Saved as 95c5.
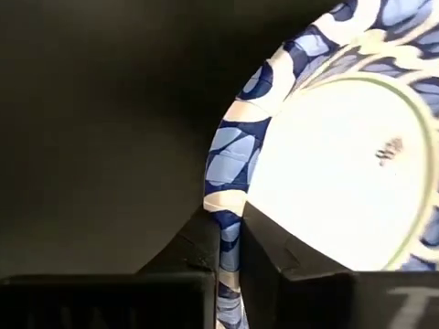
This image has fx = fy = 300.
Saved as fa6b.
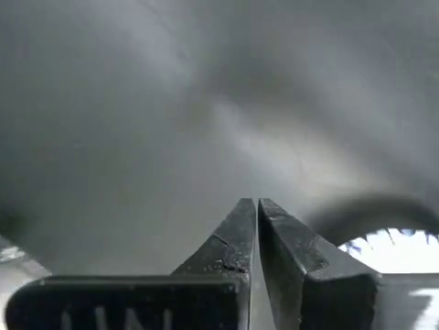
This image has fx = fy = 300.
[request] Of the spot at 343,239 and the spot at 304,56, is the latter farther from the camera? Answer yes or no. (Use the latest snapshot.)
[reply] no
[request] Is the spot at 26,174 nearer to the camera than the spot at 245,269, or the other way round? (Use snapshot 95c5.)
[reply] I'd say the spot at 245,269.
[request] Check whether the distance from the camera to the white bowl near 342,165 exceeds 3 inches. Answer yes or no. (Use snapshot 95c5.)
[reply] yes
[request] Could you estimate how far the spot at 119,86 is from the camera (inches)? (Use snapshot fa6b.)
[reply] Maybe 10.2 inches.
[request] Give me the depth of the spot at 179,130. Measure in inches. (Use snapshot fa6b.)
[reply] About 10.4 inches.
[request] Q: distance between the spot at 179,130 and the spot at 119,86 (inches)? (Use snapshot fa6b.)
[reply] approx 2.5 inches
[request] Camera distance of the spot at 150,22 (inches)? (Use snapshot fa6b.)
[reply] 9.5 inches from the camera.
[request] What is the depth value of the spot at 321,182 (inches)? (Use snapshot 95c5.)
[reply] It's about 6.6 inches away.
